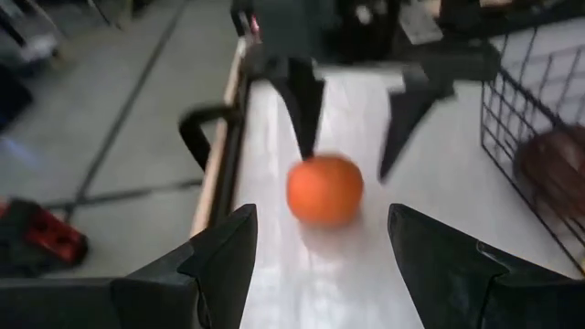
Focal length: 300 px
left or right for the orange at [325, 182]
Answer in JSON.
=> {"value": "right"}
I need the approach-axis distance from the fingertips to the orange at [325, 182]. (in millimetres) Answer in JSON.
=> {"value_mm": 139}
